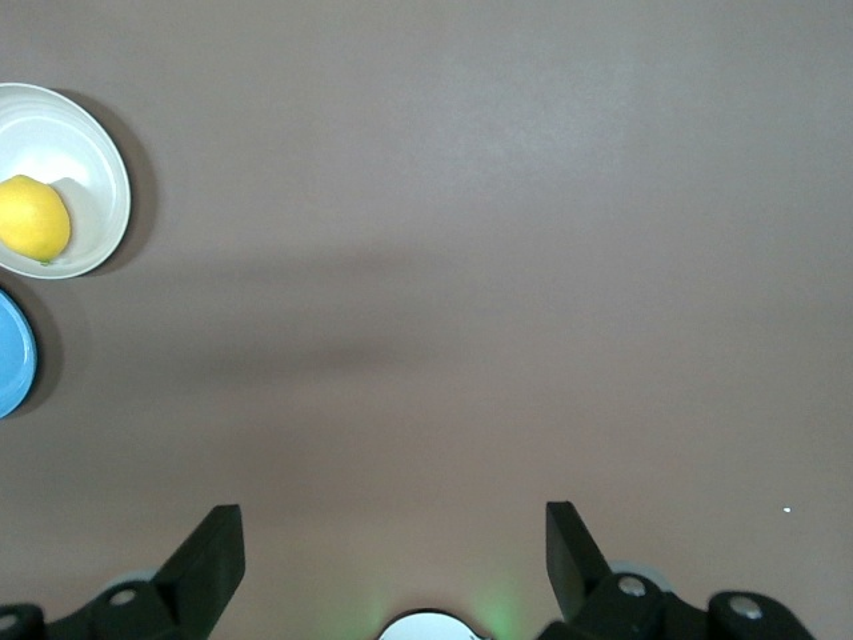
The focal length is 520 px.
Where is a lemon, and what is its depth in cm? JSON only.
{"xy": [31, 216], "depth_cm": 50.2}
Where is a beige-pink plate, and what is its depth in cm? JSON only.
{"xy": [81, 146], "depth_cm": 53.7}
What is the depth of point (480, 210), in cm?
54.7
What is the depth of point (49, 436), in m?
0.614
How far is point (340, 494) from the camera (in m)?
0.625
